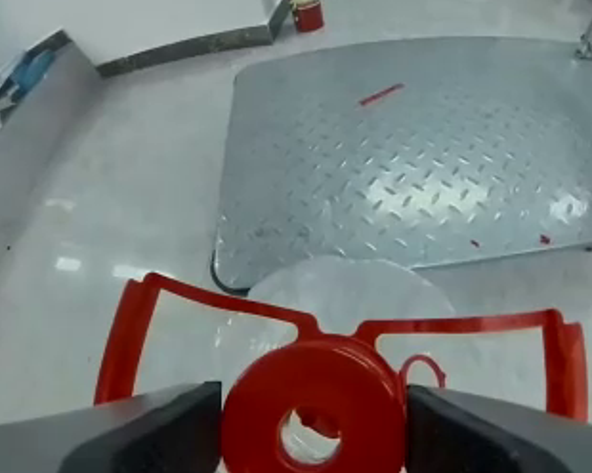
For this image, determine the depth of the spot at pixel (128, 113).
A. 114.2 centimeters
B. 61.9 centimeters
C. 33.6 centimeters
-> A
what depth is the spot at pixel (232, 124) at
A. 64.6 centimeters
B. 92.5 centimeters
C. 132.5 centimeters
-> A
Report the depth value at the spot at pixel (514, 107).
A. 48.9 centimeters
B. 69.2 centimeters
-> A
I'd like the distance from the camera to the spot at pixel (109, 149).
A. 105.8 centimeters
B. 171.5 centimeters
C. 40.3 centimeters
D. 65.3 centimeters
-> A
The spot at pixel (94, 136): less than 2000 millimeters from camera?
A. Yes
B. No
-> A
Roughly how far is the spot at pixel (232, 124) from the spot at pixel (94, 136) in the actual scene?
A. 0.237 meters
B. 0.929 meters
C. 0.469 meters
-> B
